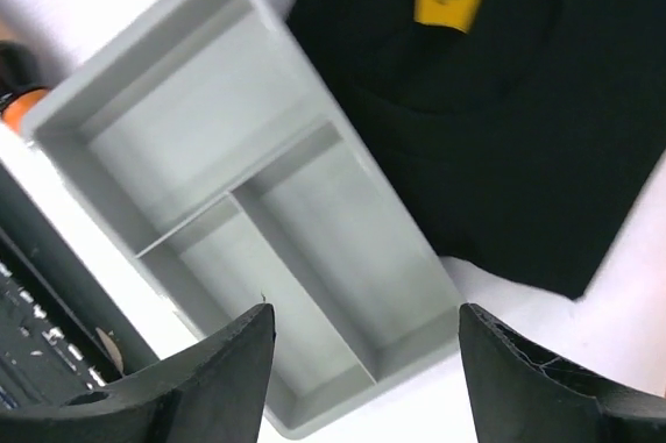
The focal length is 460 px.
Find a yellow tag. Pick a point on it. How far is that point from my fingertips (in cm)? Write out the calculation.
Where the fingertips would meet: at (366, 312), depth ~ 14.9 cm
Yellow tag: at (444, 2), depth ~ 22.0 cm
Ahead = object depth - fingertip depth = 22.0 - 14.9 = 7.1 cm
Right of the fingertips ~ 3.7 cm
Down from the fingertips ~ -14.3 cm
Distance = sqrt(ahead**2 + right**2 + down**2) = sqrt(7.1**2 + 3.7**2 + (-14.3)**2) = 16.4 cm
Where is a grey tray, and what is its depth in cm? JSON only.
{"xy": [200, 140], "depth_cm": 26.6}
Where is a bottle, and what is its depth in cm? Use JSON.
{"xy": [21, 85], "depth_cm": 23.4}
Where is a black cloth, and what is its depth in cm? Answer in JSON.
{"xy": [518, 131], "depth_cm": 23.6}
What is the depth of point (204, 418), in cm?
8.6
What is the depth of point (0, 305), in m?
0.289
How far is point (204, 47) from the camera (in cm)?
24.6
